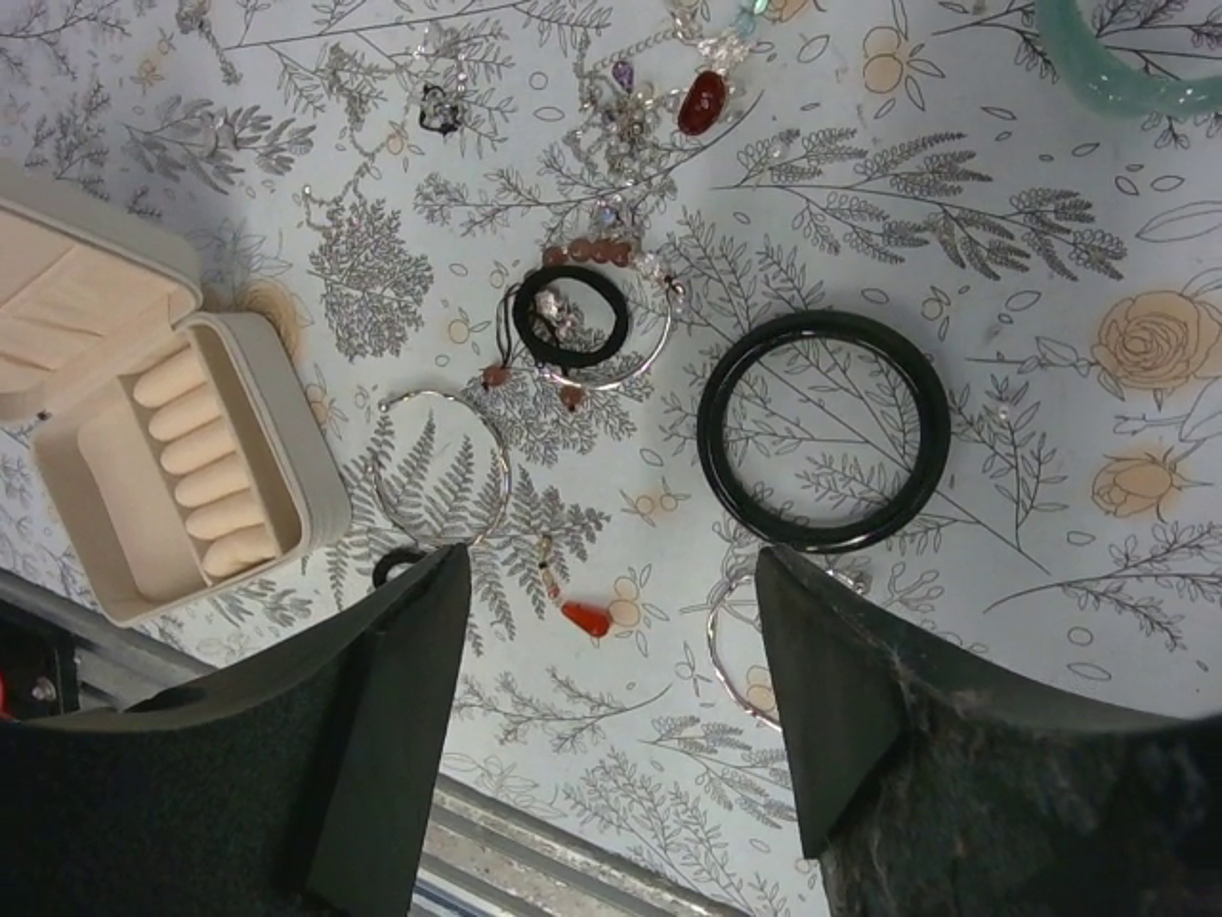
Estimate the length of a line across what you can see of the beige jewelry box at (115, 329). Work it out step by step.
True span ≈ 16.7 cm
Opposite edges: (44, 178), (235, 585)
Span in the image = √((235 − 44)² + (585 − 178)²) = 450 px
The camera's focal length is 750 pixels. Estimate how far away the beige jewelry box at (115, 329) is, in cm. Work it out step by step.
Depth = focal length × true span / span in the image = 750 × 16.7 / 450 = 27.8 cm
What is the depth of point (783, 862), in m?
0.28
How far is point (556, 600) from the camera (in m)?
0.29
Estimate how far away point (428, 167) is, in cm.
27.1
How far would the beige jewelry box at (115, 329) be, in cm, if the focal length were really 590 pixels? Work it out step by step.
Depth = focal length × true span / span in the image = 590 × 16.7 / 450 = 21.9 cm
